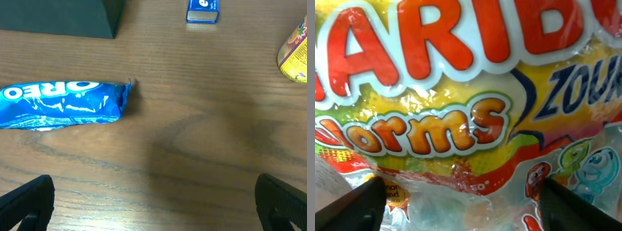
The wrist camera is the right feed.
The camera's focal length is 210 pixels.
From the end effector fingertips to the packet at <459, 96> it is 2 in.
